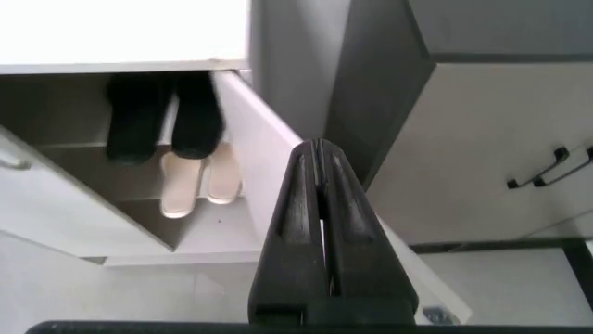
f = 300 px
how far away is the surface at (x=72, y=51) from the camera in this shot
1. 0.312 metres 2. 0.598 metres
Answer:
1.
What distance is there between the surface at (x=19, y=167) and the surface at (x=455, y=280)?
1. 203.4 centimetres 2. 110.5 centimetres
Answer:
2.
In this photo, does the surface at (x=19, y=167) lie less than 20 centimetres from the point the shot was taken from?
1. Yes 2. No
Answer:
2.
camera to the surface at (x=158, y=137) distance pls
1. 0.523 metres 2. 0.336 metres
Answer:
1.
